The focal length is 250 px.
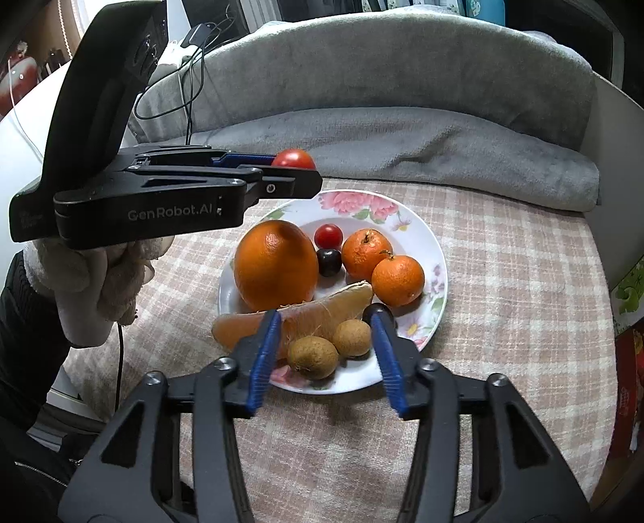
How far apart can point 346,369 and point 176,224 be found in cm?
12.5

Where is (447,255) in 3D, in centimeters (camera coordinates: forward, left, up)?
(20.4, -11.1, -0.2)

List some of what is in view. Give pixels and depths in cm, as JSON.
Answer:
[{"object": "white floral plate", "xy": [407, 219], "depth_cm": 19.8}, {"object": "dark grape", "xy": [329, 262], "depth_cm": 20.0}, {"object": "peeled citrus segment", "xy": [322, 307], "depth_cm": 15.8}, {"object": "cherry tomato", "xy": [329, 236], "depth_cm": 21.3}, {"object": "checked tablecloth", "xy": [515, 289], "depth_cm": 16.8}]

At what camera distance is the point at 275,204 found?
0.960 ft

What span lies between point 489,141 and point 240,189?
26.2cm

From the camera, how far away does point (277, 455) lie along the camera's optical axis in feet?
0.426

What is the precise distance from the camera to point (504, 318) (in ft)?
0.512

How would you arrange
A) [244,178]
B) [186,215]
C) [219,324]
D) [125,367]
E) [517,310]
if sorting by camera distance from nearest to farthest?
[186,215] < [244,178] < [219,324] < [517,310] < [125,367]

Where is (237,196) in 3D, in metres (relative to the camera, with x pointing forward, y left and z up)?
(0.089, 0.033, 0.022)

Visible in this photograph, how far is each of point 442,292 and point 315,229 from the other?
128 mm

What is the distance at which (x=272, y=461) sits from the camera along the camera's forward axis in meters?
0.127

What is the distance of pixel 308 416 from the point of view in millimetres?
146

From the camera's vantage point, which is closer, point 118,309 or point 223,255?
point 118,309

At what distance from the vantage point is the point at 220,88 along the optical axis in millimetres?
288

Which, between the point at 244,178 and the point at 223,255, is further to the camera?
the point at 223,255

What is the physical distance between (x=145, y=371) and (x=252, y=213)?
0.732ft

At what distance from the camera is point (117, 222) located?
63 millimetres

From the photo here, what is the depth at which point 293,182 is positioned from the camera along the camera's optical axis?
5.14 inches
